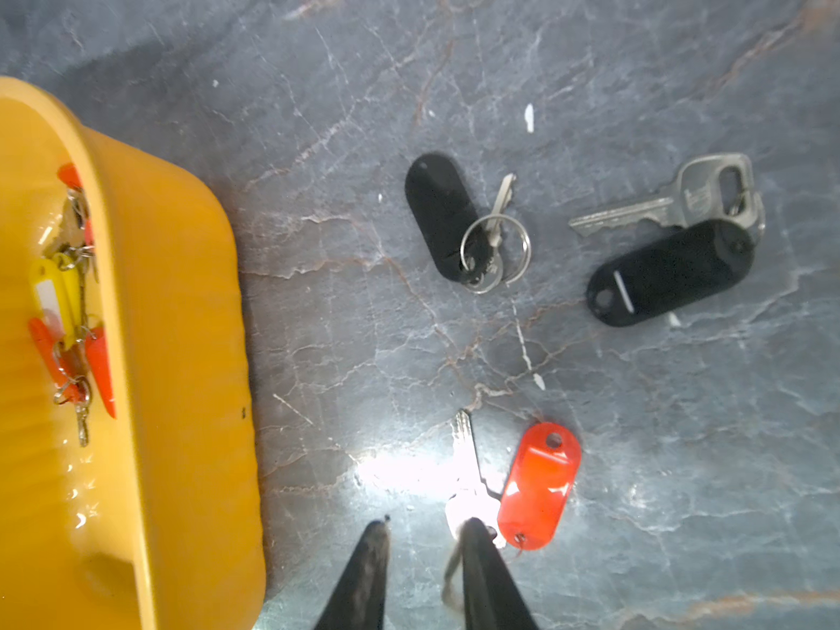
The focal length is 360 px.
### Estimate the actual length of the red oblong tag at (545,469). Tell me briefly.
At its longest, the red oblong tag at (545,469) measures roughly 0.049 meters.

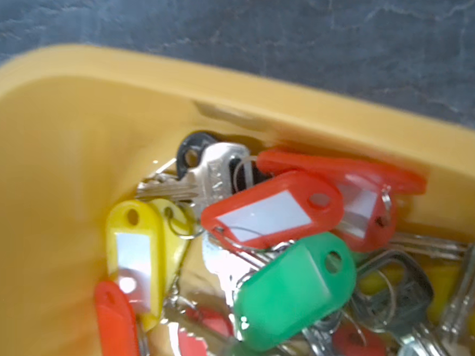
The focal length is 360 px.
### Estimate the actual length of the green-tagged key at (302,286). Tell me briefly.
At its longest, the green-tagged key at (302,286) measures roughly 0.044 meters.

